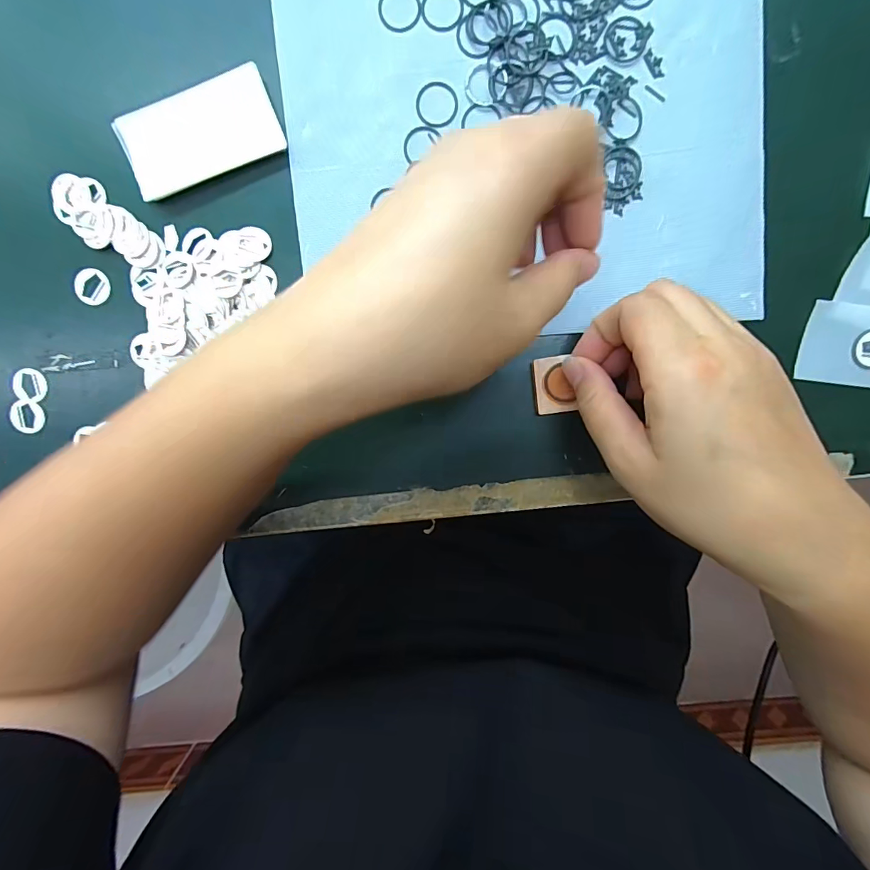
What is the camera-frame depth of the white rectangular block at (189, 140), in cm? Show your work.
Opposite edges: (129, 165), (273, 107)
Physical size parallel to the image plane ≈ 7.7 cm
Size in the image = √((273 − 129)² + (165 − 107)²) = 155 px
Focal length ≈ 440 px
Distance from the camera = focal length × physical size ÷ size in the image = 440 × 7.7 ÷ 155 = 21.9 cm
